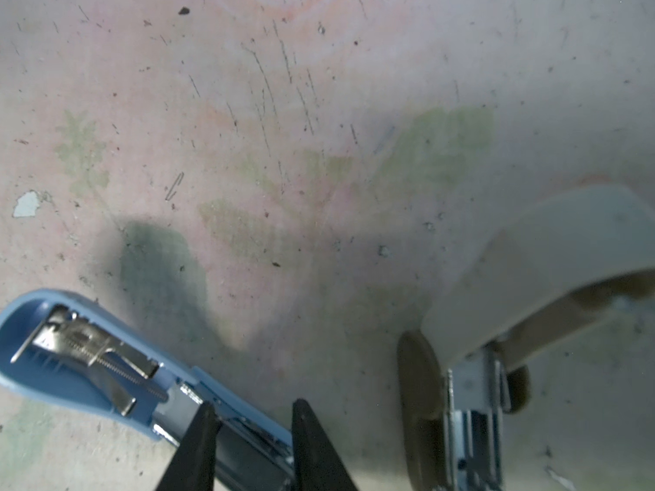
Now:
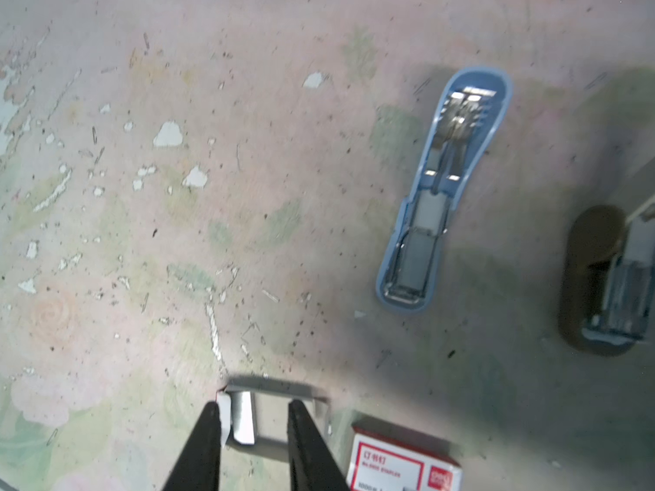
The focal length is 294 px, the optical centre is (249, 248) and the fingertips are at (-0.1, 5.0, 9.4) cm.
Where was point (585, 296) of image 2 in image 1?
[428, 455]
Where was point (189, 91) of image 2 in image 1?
out of view
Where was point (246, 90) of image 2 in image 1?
out of view
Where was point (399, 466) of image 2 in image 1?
out of view
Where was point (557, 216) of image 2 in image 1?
[380, 334]
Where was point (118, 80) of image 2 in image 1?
out of view
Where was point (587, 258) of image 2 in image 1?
[419, 409]
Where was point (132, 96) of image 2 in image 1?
out of view
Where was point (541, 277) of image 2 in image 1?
[379, 421]
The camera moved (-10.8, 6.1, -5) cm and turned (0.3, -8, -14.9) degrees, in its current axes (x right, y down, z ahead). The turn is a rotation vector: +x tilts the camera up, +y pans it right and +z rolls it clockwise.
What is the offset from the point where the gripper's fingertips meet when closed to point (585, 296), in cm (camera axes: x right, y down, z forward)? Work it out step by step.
Same point in image 1: (428, 455)
Lens distortion: small
Without the rotation = (428, 455) rotated by (-0.3, 8, 14.9) degrees = (422, 524)
Parallax in y = 524 − 296 = 228 px
Pixels from centre = 524 − 248 = 276 px
Depth = (focal length × move down − pixels from centre × move ahead) / parallax = (294 × 6.1 − 276 × (-5)) / 228 = (1793.4 − (-1380)) / 228 = 3173.4 / 228 = 13.9 cm
Right of the camera ≈ 15.9 cm
Down from the camera ≈ 2.1 cm
From the fingertips = (right, down, depth) − fingertips = (15.9, 2.1, 13.9) − (-0.1, 5.0, 9.4) = (16.0, -2.9, 4.5) cm
Between the fingers? no
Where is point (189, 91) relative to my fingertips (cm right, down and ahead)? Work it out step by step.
Same point in image 1: out of view, so can't triangulate
Depth ≈ 19.9 cm
Right of the camera ≈ -4.1 cm
Down from the camera ≈ -10.0 cm
From the fingertips = (right, down, depth) − fingertips = (-4.1, -10.0, 19.9) − (-0.1, 5.0, 9.4) = (-4.0, -15.0, 10.5) cm
Between the fingers? no
